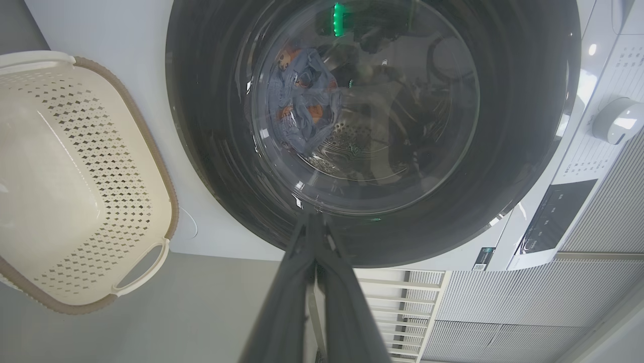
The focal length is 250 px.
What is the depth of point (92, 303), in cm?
28.8
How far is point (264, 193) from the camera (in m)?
0.368
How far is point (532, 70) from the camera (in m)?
0.248
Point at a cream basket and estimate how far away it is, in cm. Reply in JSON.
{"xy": [88, 198], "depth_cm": 39.9}
